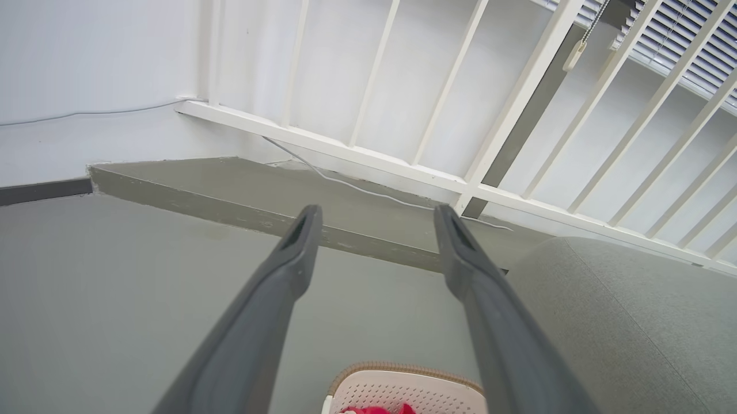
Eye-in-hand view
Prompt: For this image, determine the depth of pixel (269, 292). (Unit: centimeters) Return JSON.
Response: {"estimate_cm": 7.5}

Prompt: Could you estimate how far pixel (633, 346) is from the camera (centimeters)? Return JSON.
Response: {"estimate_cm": 40.7}

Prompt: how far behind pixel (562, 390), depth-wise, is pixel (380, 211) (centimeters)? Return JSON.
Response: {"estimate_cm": 86.0}

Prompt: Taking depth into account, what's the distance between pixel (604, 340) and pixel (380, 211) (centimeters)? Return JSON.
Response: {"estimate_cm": 61.3}

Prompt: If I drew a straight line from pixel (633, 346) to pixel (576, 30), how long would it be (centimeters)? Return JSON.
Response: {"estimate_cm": 76.8}

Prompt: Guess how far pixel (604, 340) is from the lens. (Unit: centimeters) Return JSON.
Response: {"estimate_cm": 44.0}

